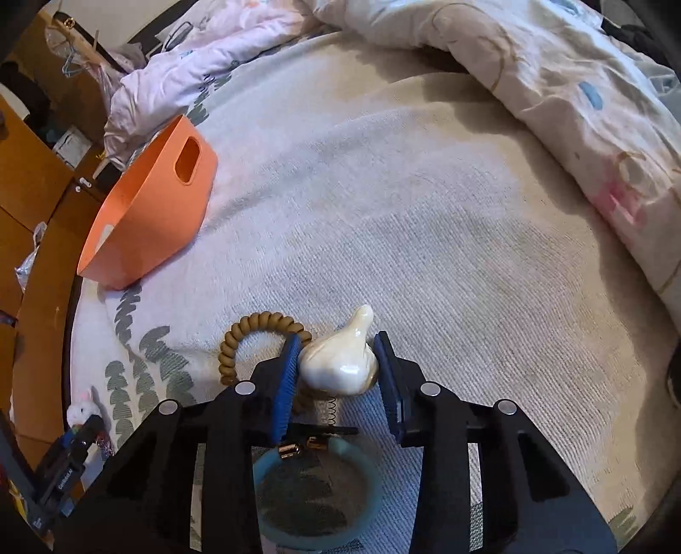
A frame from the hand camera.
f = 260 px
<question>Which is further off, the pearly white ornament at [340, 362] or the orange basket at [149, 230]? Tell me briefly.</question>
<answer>The orange basket, I'd say.</answer>
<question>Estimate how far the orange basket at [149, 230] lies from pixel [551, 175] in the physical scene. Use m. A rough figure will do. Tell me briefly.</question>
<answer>Straight line: 0.28 meters.</answer>
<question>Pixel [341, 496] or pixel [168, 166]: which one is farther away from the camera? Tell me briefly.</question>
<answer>That's pixel [168, 166].</answer>
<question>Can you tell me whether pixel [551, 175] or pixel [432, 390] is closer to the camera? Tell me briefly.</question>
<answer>Should be pixel [432, 390].</answer>
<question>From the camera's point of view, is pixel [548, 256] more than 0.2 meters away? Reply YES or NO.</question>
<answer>NO</answer>
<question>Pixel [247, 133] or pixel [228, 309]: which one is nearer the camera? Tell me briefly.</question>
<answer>It's pixel [228, 309].</answer>
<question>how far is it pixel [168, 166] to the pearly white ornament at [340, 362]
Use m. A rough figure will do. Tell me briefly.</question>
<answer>It comes to 0.19 meters.</answer>
